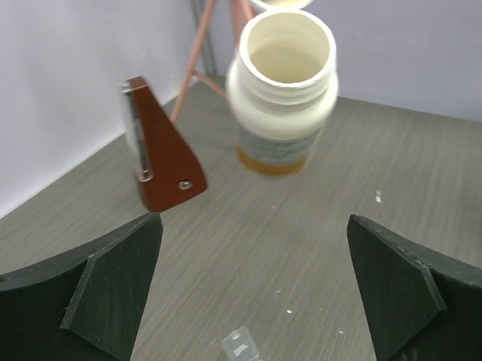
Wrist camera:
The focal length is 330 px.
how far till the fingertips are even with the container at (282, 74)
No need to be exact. Along where the gripper points, the separation between its tips and the container at (282, 74) is 5 centimetres.
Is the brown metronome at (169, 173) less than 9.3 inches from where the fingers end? No
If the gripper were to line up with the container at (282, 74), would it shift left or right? To line up with the container at (282, 74), the gripper must shift right.
